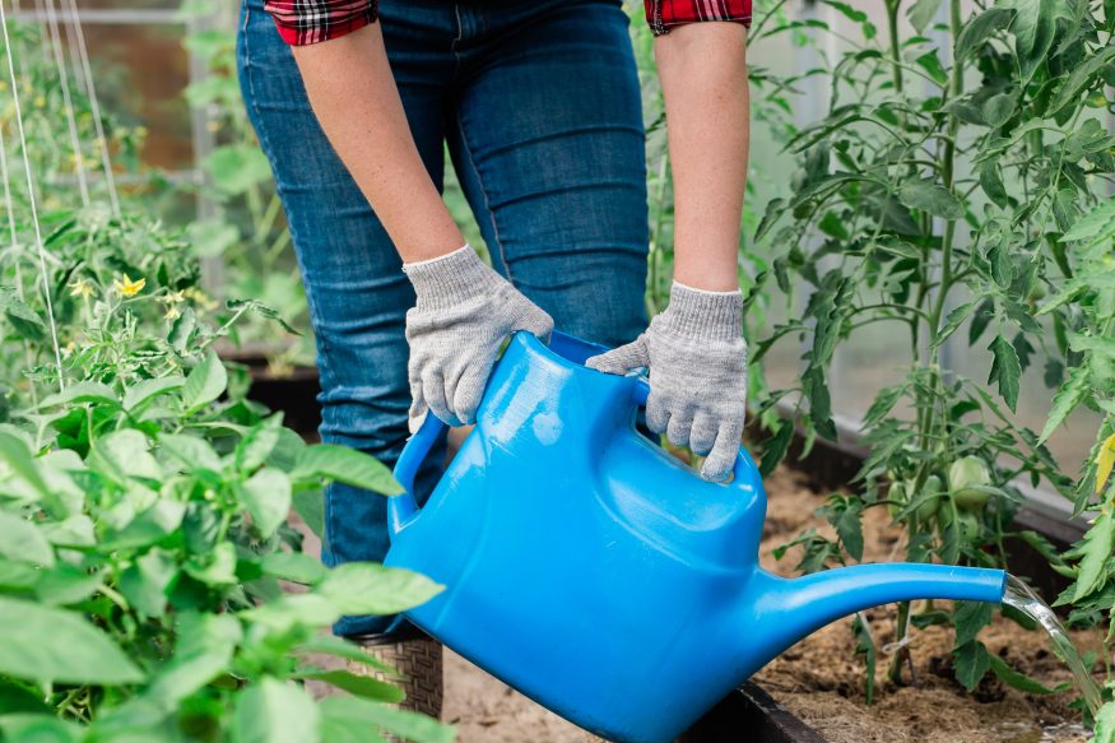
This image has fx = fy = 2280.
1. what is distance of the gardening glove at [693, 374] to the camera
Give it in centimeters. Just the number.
218.9
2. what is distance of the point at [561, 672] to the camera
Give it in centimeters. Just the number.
215.0
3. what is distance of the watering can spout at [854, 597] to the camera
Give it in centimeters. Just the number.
216.2
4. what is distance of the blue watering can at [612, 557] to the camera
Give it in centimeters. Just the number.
212.2
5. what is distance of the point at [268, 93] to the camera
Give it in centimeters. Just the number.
237.9
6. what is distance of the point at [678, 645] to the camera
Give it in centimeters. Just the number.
215.1
